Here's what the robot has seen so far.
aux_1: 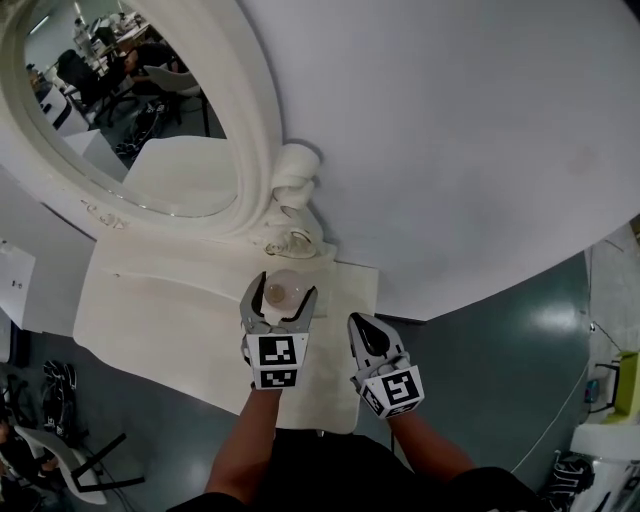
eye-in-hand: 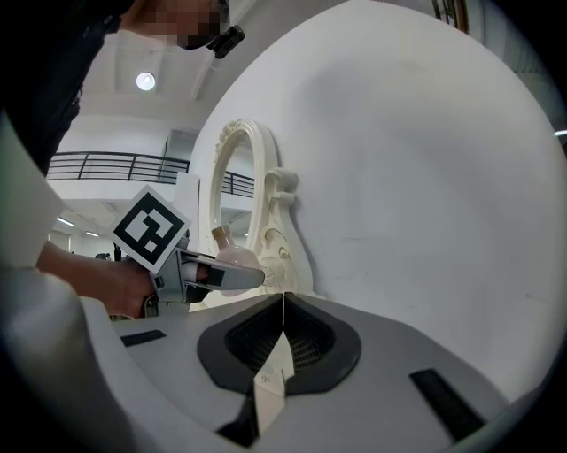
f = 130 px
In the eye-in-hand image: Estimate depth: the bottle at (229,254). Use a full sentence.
By my estimate, the bottle at (229,254) is 19.1 centimeters from the camera.
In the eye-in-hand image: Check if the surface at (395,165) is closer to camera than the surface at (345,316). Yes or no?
no
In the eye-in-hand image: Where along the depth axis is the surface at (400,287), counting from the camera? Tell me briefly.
The surface at (400,287) is at a depth of 15.5 centimeters.
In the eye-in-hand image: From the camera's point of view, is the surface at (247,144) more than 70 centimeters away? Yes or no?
no
